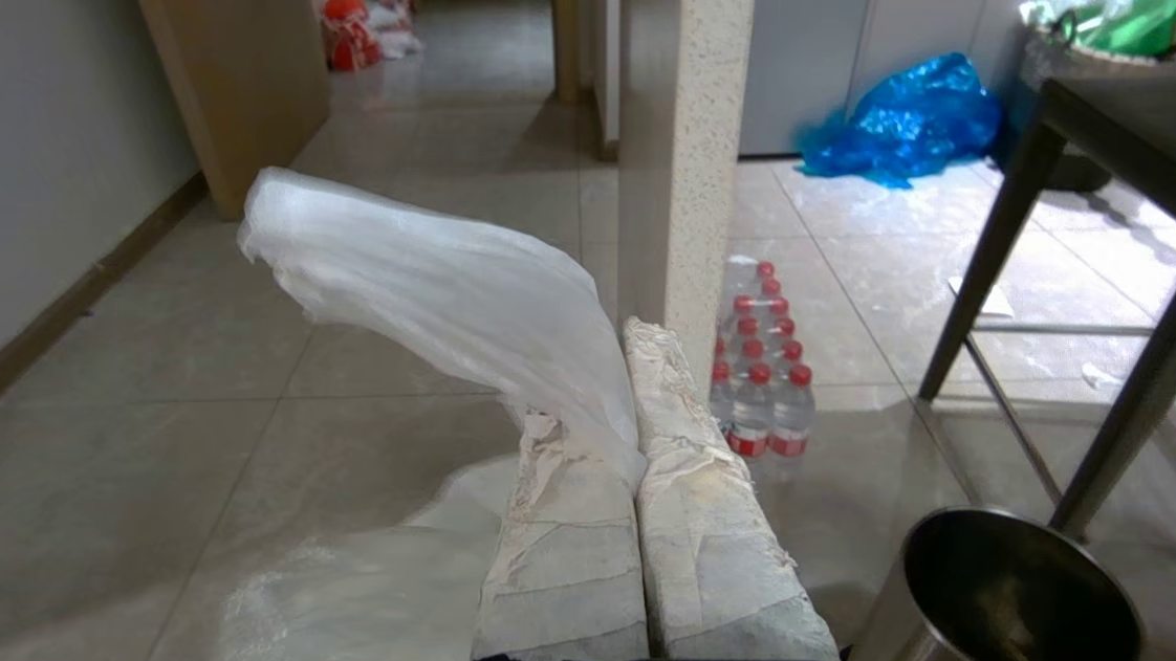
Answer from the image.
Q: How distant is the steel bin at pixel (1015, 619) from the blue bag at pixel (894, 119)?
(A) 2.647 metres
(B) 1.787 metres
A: (B) 1.787 metres
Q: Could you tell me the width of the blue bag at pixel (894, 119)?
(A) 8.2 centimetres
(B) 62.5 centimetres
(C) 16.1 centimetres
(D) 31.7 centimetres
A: (D) 31.7 centimetres
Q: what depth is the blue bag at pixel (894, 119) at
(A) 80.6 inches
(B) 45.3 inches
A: (A) 80.6 inches
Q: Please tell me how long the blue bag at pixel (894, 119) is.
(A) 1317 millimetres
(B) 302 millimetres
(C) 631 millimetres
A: (C) 631 millimetres
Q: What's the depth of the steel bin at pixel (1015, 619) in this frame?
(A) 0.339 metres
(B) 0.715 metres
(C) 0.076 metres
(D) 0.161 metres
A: (B) 0.715 metres
